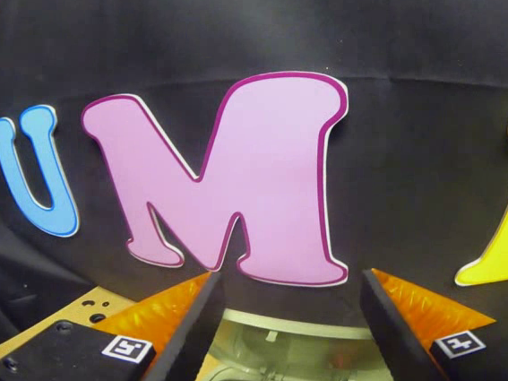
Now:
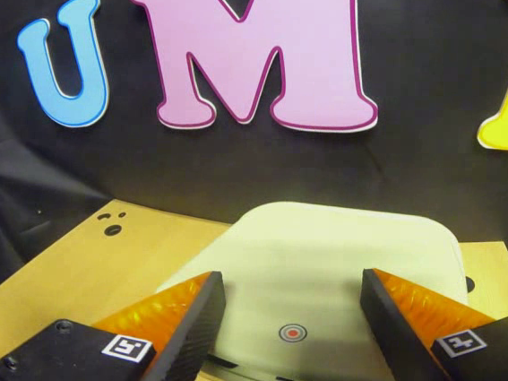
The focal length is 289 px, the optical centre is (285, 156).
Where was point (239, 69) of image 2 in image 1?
[201, 227]
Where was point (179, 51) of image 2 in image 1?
[139, 199]
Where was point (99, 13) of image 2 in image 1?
[58, 131]
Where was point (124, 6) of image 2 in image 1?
[81, 131]
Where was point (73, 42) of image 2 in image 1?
[38, 155]
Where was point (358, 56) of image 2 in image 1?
[327, 223]
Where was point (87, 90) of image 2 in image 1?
[57, 206]
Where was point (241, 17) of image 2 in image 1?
[197, 176]
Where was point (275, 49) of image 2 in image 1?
[236, 215]
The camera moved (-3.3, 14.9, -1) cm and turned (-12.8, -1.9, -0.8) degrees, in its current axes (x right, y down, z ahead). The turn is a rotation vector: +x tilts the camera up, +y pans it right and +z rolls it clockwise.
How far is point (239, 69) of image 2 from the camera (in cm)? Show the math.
In image 1: (201, 227)
Lens distortion: too large to triangulate
Depth ≈ 36.7 cm
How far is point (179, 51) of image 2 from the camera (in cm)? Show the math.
In image 1: (139, 199)
Lens distortion: too large to triangulate
Depth ≈ 36.9 cm
